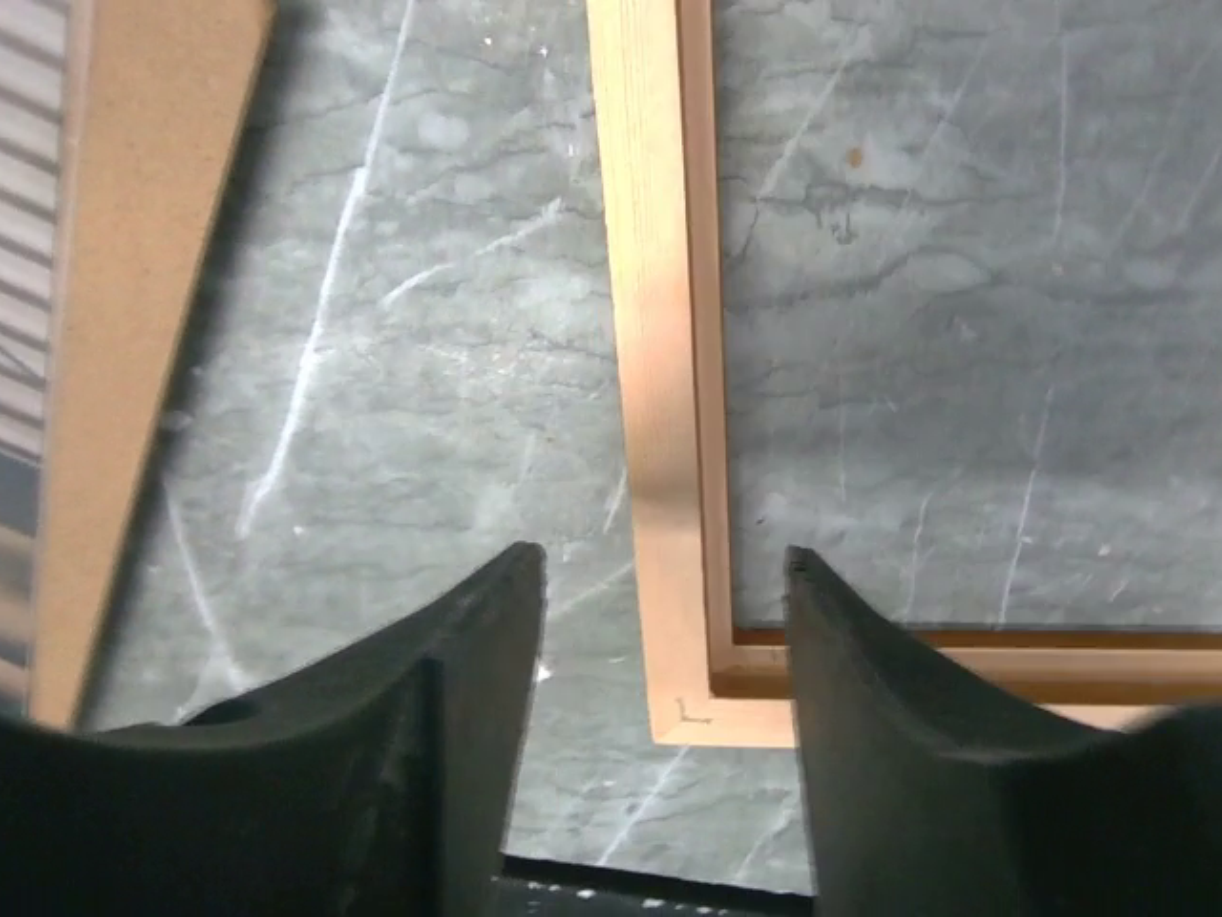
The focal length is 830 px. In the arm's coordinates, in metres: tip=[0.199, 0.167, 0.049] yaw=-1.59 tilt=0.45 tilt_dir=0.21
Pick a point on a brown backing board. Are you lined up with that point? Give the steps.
Brown backing board: pixel (1102, 677)
Spot straight below the gripper: (678, 497)
Offset right in the picture ≈ 0.101 m
Offset up in the picture ≈ -0.052 m
Picture right, in the arm's axes = (cos(yaw), sin(yaw)) = (cos(-1.59), sin(-1.59)) = (-0.019, -1.000)
Picture up, in the arm's axes = (-sin(yaw), cos(yaw)) = (1.000, -0.019)
Move = offset right × picture right + offset up × picture up = 0.101 × (-0.019, -1.000) + (-0.052) × (1.000, -0.019) = (-0.054, -0.100) m
Target = tip + move = (0.199, 0.167) + (-0.054, -0.100) = (0.145, 0.067) m
Length of the move = √((-0.054)² + (-0.100)²) = 0.114 m
Lined up (within 0.02 m)? 0.114 ≥ 0.02, so no
